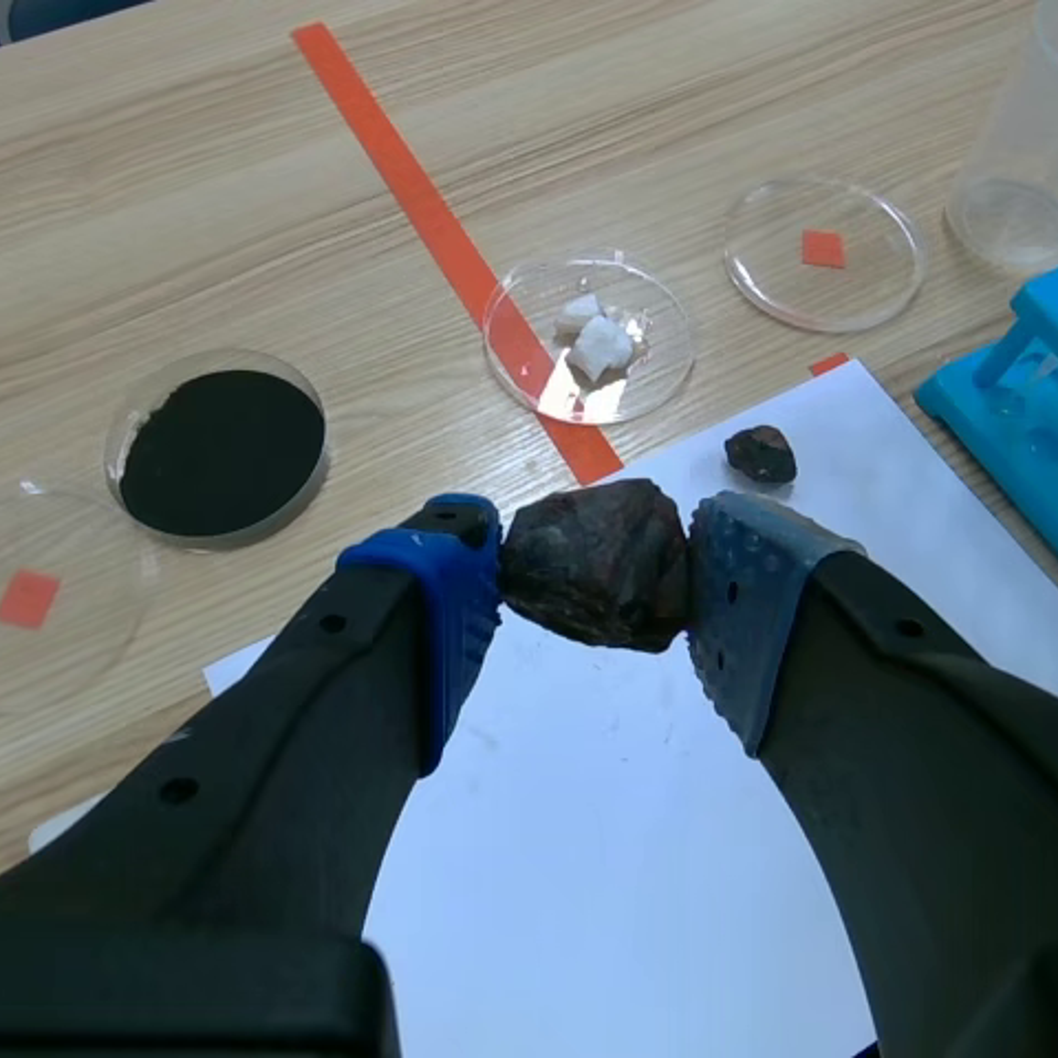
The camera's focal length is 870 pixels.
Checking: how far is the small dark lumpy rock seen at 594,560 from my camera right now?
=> 13.5 cm
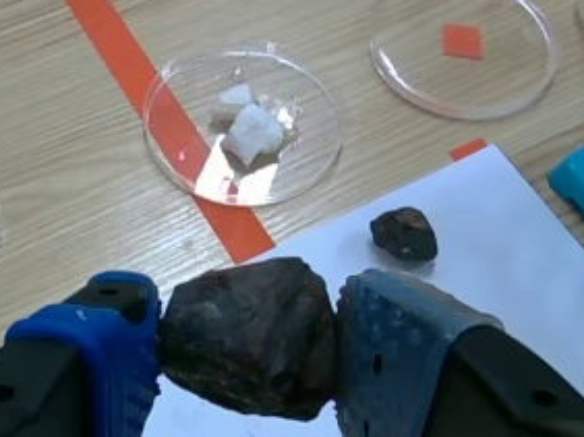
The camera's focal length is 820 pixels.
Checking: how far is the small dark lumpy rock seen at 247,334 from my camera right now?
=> 13.5 cm
